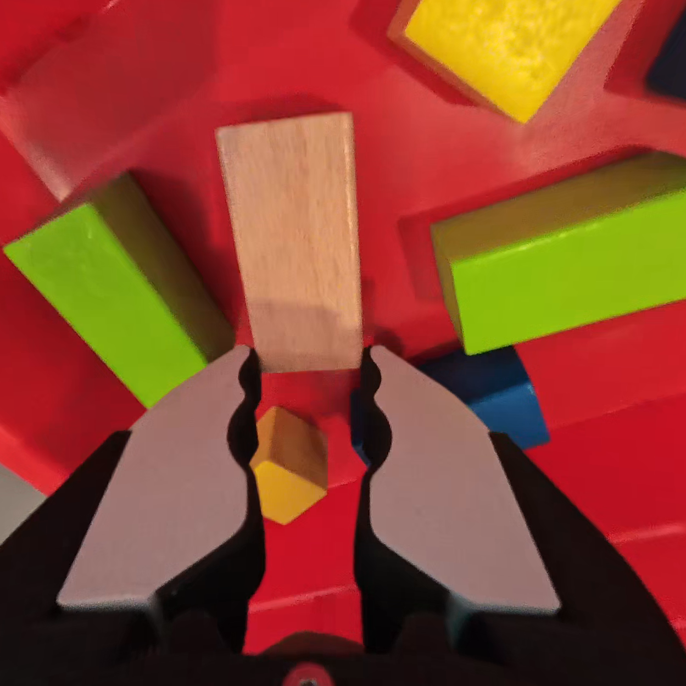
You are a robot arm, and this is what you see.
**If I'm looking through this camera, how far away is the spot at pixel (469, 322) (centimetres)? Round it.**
About 12 cm from the camera.

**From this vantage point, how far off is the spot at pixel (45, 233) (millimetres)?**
Roughly 106 mm.

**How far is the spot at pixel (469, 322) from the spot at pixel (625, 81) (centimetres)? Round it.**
They're about 7 cm apart.

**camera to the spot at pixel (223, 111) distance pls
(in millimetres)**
It's about 121 mm away.

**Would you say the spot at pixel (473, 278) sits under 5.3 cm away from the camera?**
No.

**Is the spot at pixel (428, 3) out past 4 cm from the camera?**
Yes.

